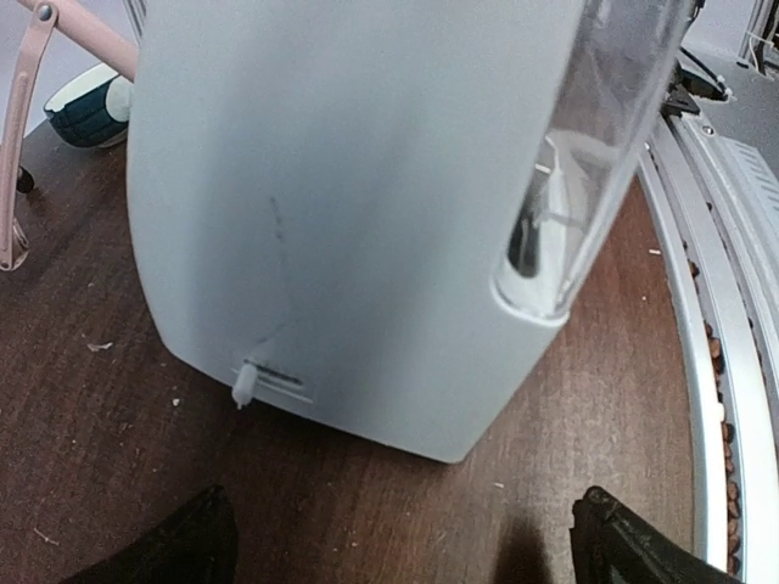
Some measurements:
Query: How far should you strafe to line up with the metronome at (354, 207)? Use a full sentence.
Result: The left/right displacement of the metronome at (354, 207) relative to the tool tip is 7 millimeters to the left.
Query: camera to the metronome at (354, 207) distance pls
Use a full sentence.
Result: The camera is separated from the metronome at (354, 207) by 56 millimeters.
